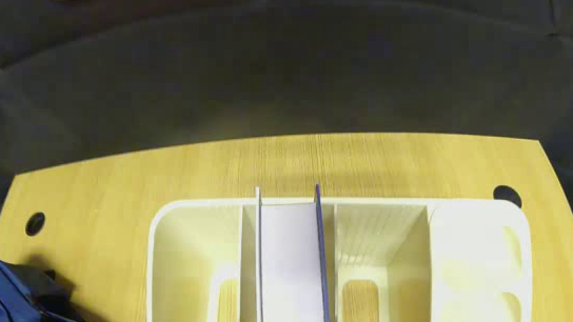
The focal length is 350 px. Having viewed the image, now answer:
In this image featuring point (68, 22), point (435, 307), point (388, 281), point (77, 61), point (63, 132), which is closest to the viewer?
point (435, 307)

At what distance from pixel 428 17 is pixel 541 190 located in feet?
1.366

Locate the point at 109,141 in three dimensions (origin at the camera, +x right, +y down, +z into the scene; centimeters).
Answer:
(-29.4, -5.3, 51.9)

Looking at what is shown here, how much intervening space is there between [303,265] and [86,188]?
54.4cm

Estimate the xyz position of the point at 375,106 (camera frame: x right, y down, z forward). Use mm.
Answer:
(123, -91, 464)

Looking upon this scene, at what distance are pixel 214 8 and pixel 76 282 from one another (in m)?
0.480

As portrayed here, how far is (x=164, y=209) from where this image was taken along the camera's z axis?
28.0 centimetres

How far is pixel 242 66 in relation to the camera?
0.378 meters

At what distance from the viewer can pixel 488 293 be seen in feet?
0.772

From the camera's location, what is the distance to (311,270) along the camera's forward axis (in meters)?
0.138

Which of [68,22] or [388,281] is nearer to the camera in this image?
[68,22]

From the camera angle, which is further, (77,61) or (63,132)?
(63,132)

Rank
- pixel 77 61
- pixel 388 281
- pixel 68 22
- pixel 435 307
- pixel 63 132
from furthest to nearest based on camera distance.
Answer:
pixel 63 132 > pixel 388 281 > pixel 77 61 > pixel 68 22 > pixel 435 307

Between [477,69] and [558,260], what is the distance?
0.363 metres

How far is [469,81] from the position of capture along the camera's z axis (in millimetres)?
381

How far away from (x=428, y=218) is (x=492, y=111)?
11.68 inches

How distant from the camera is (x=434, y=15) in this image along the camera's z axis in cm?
28.8

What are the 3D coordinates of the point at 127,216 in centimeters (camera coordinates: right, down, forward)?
(-25.5, 8.9, 49.7)

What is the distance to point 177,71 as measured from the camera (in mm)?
376

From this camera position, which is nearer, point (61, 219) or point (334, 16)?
point (334, 16)

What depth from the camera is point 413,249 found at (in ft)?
0.982

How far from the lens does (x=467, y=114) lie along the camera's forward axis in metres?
0.462

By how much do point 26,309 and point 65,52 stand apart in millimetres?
369
